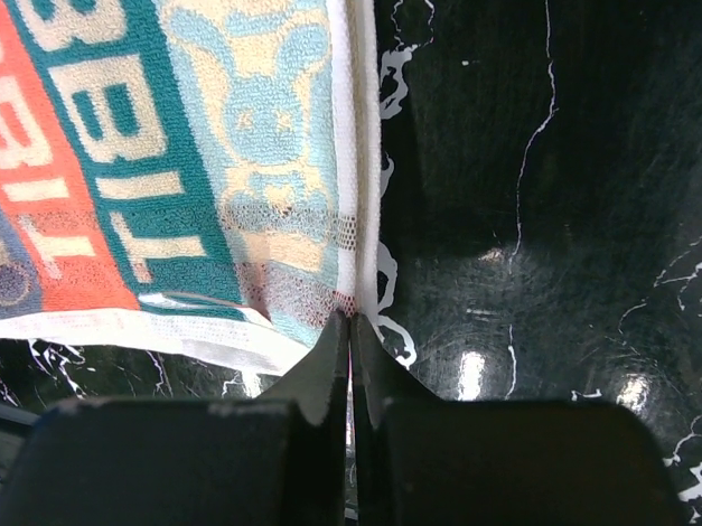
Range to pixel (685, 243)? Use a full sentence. Measured from the camera, pixel (685, 243) is 0.132 m away.
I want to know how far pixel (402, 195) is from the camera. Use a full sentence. Measured from the camera, pixel (402, 195) is 0.152 m away.
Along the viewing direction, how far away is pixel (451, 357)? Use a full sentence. Measured from the camera, pixel (451, 357) is 0.181 m away.
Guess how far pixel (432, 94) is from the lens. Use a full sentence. In camera coordinates, pixel (432, 94) has a depth of 0.134 m.
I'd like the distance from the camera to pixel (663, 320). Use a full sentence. Pixel (663, 320) is at a depth of 0.145 m.
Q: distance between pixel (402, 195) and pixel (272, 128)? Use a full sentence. The straight-line distance between pixel (402, 195) and pixel (272, 128) is 0.049 m.
